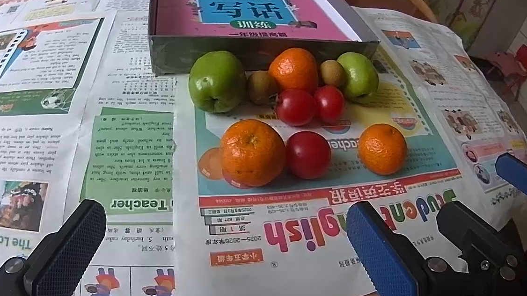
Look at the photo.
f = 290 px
**Question:** Is the orange at 252,151 narrow enough to be grasped by fingers that can open only to 9 cm?
**Answer:** yes

**Question:** Considering the location of the smaller red tomato at 329,100, what displacement along the camera's left/right, up/down and forward/back would the orange at 252,151 need to reach it? I need it in cm. Count right and down and forward as positive.
**Answer:** [7, -3, 5]

